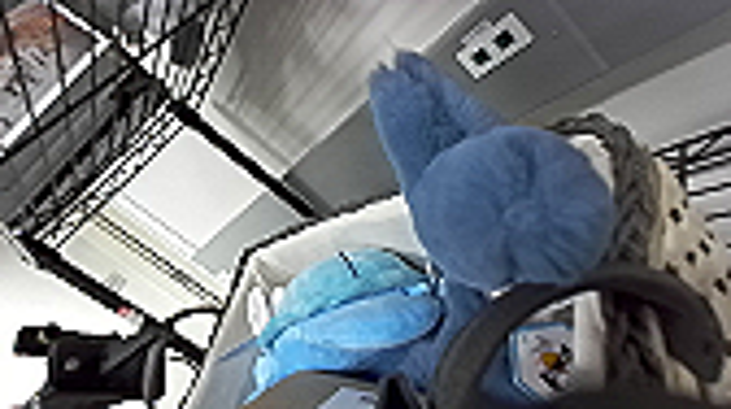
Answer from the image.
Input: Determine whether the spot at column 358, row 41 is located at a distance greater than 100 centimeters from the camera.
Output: No.
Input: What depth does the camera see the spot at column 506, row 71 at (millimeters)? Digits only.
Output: 407
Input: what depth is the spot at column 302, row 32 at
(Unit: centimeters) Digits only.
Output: 54.6
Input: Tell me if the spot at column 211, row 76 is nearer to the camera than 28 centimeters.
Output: No.
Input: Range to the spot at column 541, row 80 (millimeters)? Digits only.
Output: 401
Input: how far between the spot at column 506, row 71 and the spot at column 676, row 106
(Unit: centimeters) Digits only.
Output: 18.4
